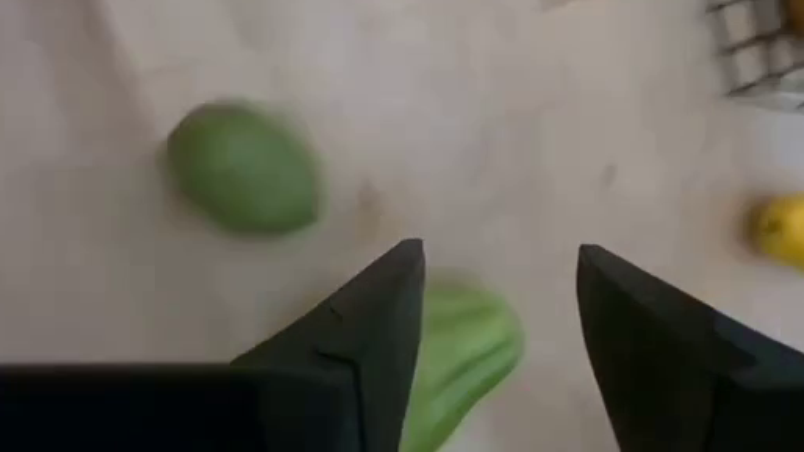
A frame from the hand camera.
Along the line the hand is pointing, how far ahead of the fingertips does the green pepper lie? A rough figure will do.
Answer: Roughly 0.08 m.
For the fingers to point straight at the green pepper, how much horizontal and vertical travel is needed? A rough figure will do.
Answer: Jog 0.01 m left and 0.08 m down.
In image terms, is the green fruit seen at (241, 165) left of the end effector? (yes/no)
Answer: Yes
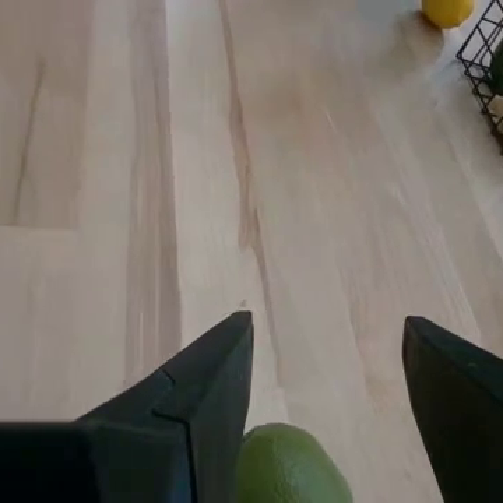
For the fingers to point straight at the green fruit seen at (289, 474), how much horizontal and vertical travel is needed? A rough figure will do.
Answer: Jog 0.01 m left and 0.07 m down.
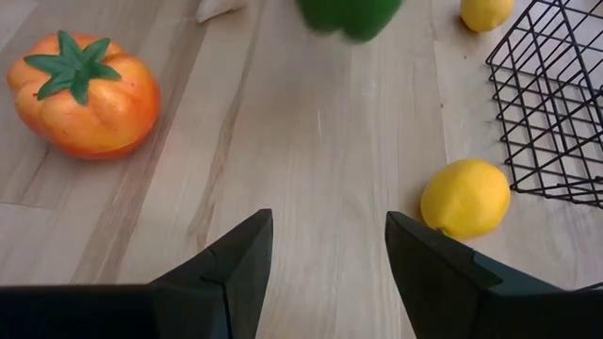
For the fingers to point straight at the green pepper, how much horizontal and vertical travel is needed? A rough figure will do.
Answer: Jog 0.02 m right and 0.08 m up.
